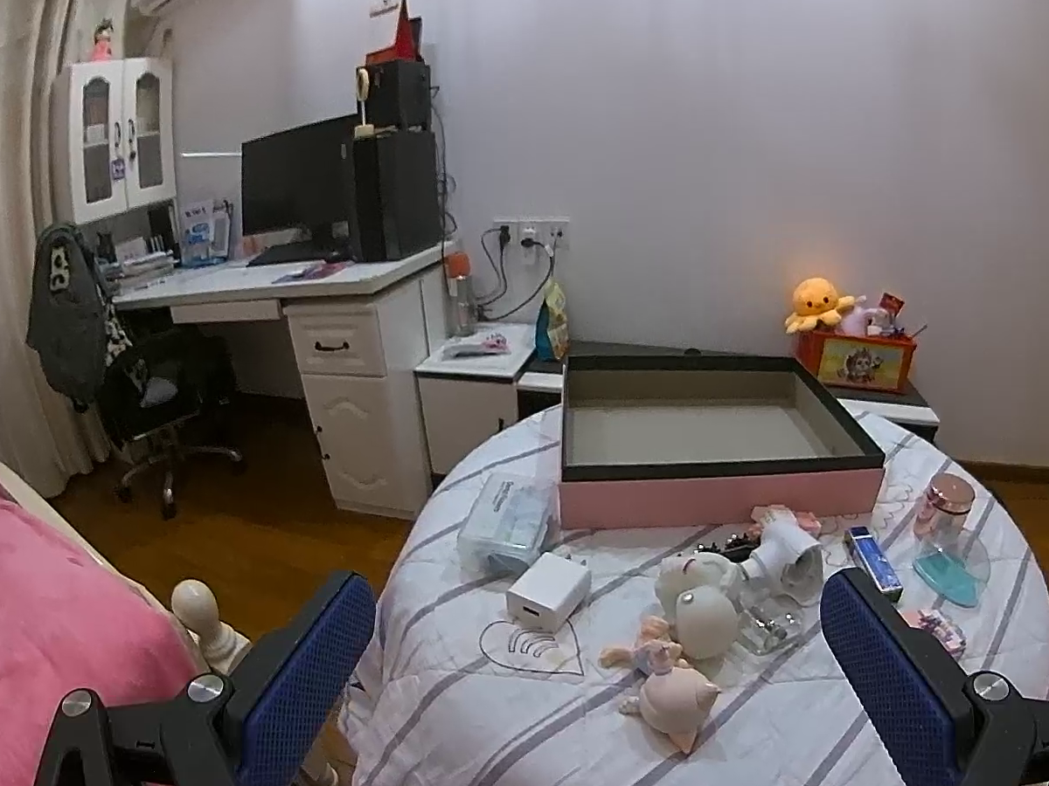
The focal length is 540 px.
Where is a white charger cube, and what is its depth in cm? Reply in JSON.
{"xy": [554, 585], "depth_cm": 34.6}
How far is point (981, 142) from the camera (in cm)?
119.9
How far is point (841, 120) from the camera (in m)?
1.289
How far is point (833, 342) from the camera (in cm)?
138.2
